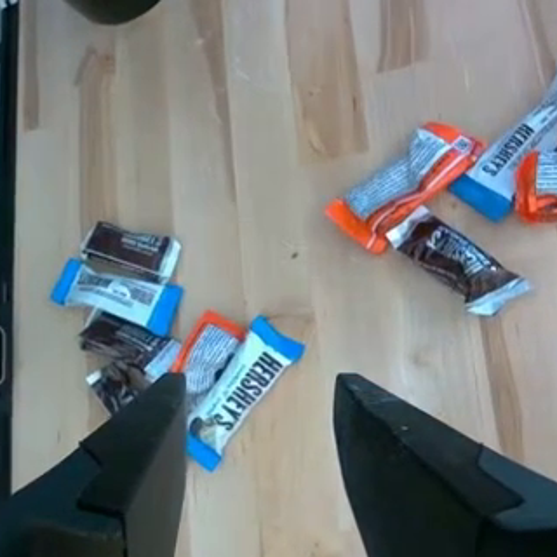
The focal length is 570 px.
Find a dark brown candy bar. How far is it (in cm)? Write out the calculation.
Pixel: (427, 241)
Edge pixels: (400, 225), (505, 302)
Size in pixels = √((505 − 400)² + (302 − 225)²) = 130 px
True size ≈ 6.8 cm
Distance = focal length × true size ÷ size in pixels = 570 × 6.8 ÷ 130 = 29.8 cm
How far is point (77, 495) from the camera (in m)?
0.063
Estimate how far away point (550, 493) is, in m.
0.062
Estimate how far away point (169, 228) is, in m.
0.384
